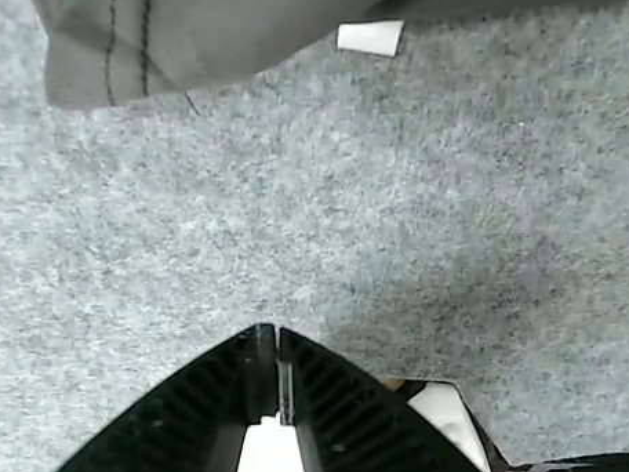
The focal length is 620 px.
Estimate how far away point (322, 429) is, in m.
0.099
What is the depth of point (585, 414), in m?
0.244
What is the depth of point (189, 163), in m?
0.168
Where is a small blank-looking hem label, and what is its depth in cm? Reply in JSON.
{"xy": [368, 37], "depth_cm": 14.8}
